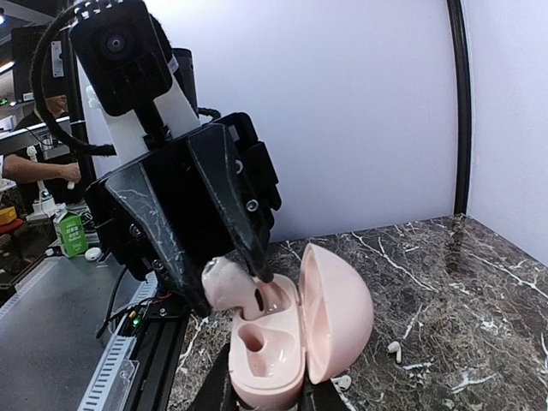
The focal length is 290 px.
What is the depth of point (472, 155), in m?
0.676
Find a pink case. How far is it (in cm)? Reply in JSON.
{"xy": [320, 324], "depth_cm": 6.9}
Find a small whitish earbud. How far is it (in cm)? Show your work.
Pixel: (229, 287)
Edge pixels: (209, 302), (252, 280)
Apparent span = sqrt((252 - 209)**2 + (302 - 280)**2) = 48 px
Actual span ~ 1.5 cm
Distance from the camera = focal length * actual span / apparent span = 290 * 1.5 / 48 = 9.1 cm
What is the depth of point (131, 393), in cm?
6.5
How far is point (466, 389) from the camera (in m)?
0.246
